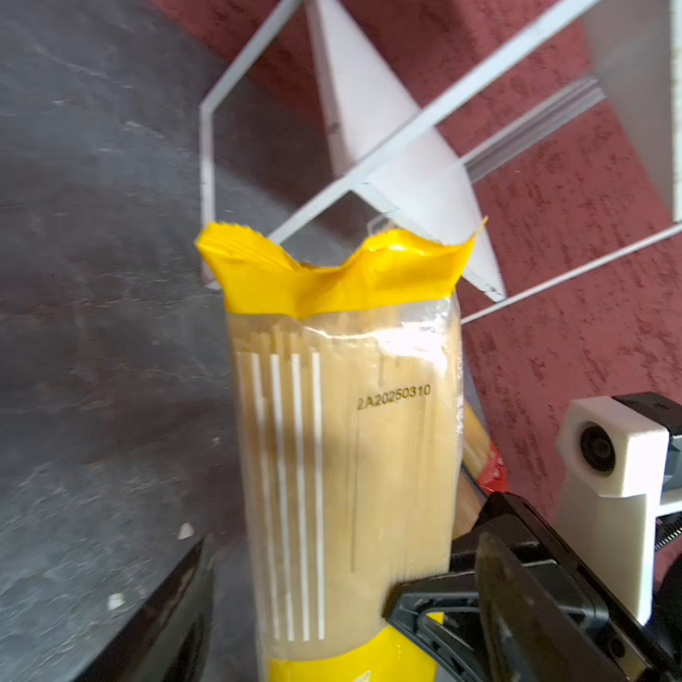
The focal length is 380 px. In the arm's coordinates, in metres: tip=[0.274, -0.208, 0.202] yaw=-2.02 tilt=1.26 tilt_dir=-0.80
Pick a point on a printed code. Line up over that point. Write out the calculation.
Printed code: at (393, 398)
Spot straight below the gripper: (72, 607)
Gap right in the image ≈ 0.012 m
Gap up in the image ≈ 0.042 m
Image right, in the arm's axes = (cos(yaw), sin(yaw)) = (cos(-2.02), sin(-2.02)) = (-0.434, -0.901)
Image up, in the arm's axes = (-sin(yaw), cos(yaw)) = (0.901, -0.434)
Move = gap right × image right + gap up × image up = 0.012 × (-0.434, -0.901) + 0.042 × (0.901, -0.434) = (0.033, -0.029) m
New position = tip + move = (0.274, -0.208) + (0.033, -0.029) = (0.307, -0.237) m
Distance to move = √(0.033² + (-0.029)²) = 0.044 m
Lined up already (within 0.02 m)? 0.044 ≥ 0.02, so no
